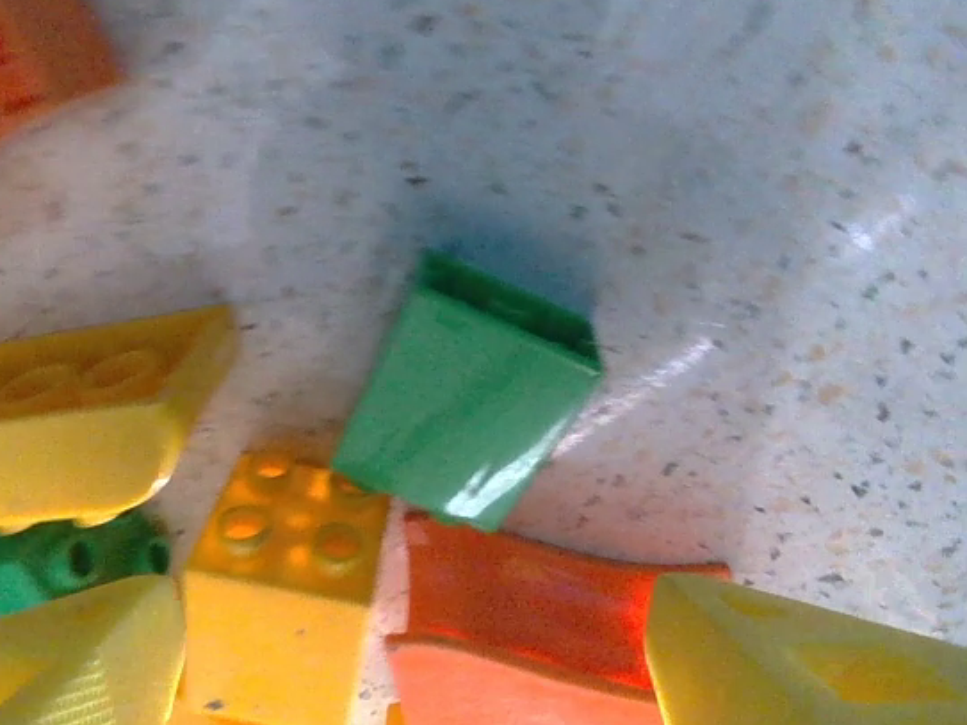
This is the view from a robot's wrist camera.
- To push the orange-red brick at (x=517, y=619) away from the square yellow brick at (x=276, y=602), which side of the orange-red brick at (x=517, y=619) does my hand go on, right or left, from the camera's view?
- left
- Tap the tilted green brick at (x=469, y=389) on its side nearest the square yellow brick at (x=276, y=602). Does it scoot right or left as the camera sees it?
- right
